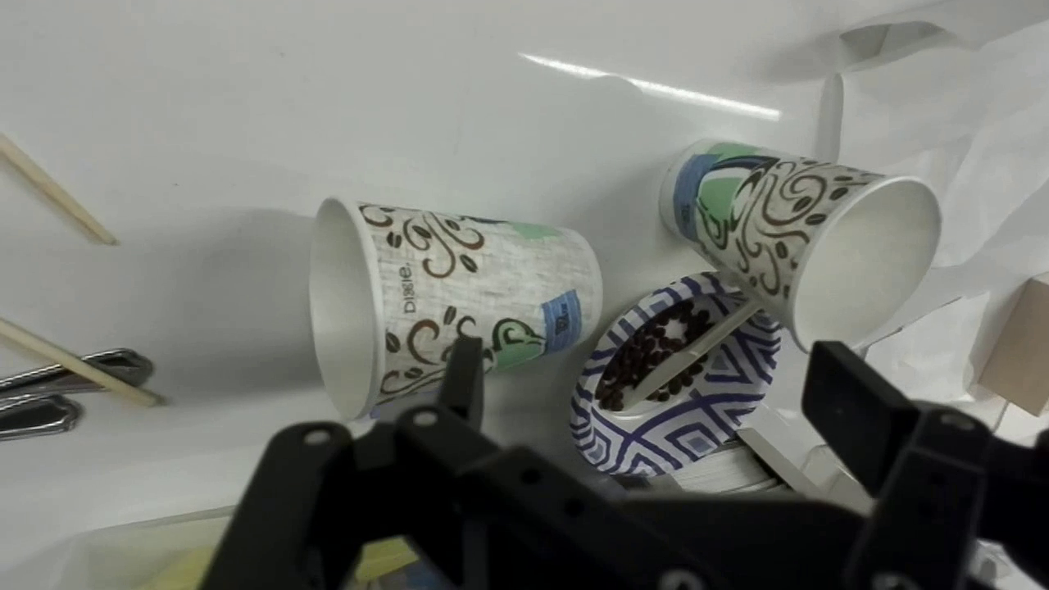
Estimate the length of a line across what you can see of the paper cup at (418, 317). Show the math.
Real size ≈ 12.8 cm
Endpoints: (310, 304), (583, 339)
Size in the image = √((583 - 310)² + (339 - 304)²) = 275 px
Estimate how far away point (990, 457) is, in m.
0.11
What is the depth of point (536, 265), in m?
0.26
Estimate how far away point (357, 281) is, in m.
0.28
